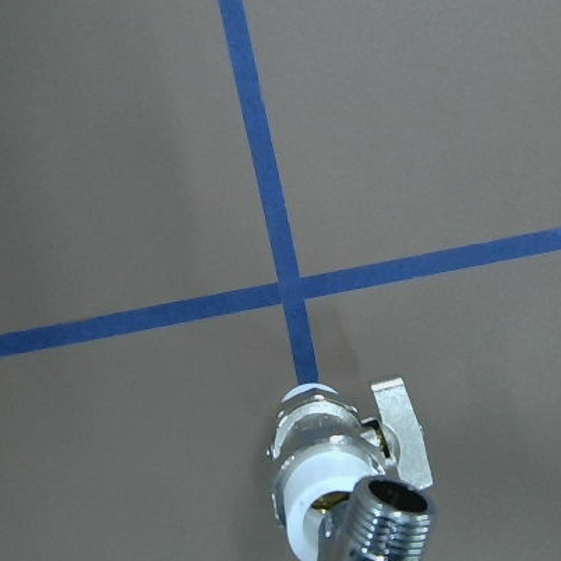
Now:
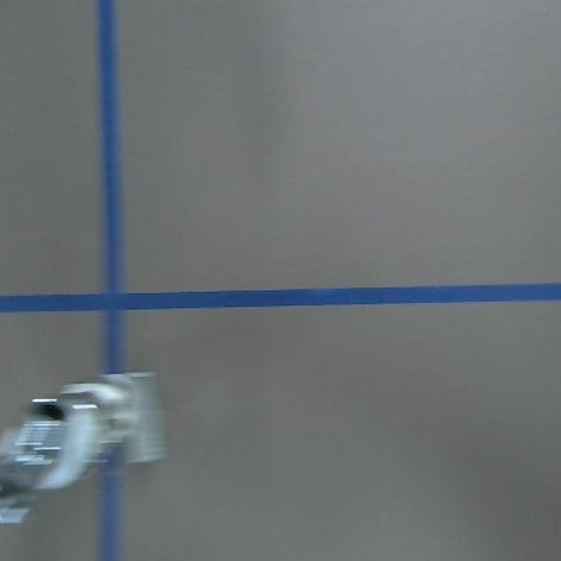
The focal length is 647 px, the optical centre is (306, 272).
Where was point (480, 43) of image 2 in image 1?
out of view
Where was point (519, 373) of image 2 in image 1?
out of view
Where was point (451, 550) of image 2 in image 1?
out of view
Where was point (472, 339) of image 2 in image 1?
out of view
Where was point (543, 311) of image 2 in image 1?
out of view
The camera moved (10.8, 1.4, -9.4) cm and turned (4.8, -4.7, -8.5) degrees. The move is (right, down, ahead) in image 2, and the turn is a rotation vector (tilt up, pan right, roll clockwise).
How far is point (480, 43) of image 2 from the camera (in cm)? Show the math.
Same point in image 1: out of view, so can't triangulate
Estimated depth: about 37.0 cm
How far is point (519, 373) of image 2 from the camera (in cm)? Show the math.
Same point in image 1: out of view, so can't triangulate
Estimated depth: about 38.0 cm
